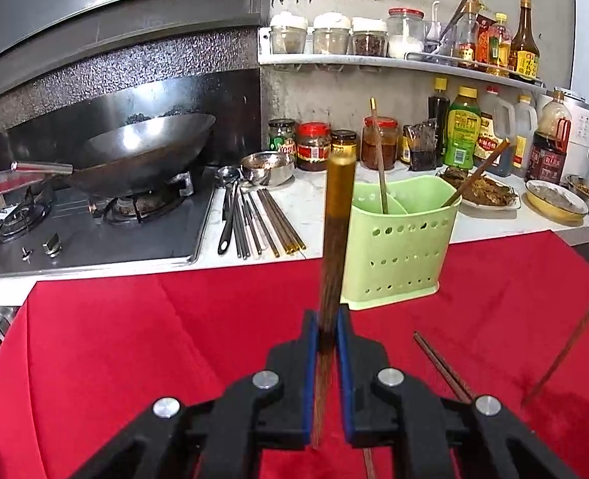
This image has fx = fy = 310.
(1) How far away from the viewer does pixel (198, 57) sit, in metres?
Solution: 0.654 metres
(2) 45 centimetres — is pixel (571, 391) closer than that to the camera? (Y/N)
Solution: Y
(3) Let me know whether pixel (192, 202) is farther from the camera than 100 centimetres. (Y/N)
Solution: N
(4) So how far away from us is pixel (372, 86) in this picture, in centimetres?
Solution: 73.8 centimetres
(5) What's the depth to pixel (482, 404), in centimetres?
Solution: 6.0 centimetres
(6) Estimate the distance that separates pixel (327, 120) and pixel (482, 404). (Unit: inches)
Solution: 31.6 inches
